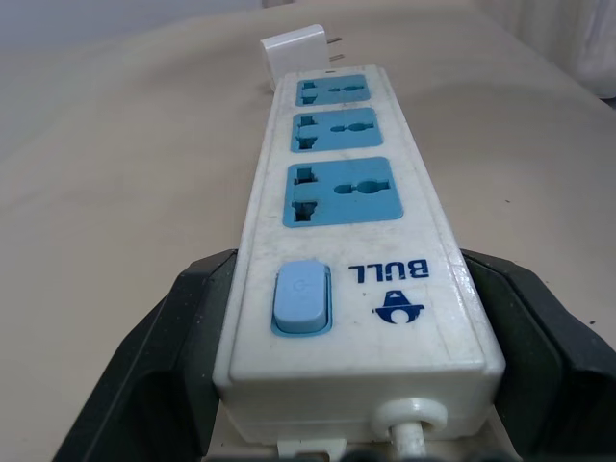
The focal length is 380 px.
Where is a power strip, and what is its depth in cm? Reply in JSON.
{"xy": [358, 337], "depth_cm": 7.3}
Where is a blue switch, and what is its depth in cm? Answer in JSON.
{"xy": [302, 297], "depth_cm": 7.7}
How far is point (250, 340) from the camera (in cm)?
7.4
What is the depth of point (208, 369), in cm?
6.9
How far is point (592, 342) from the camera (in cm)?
6.0
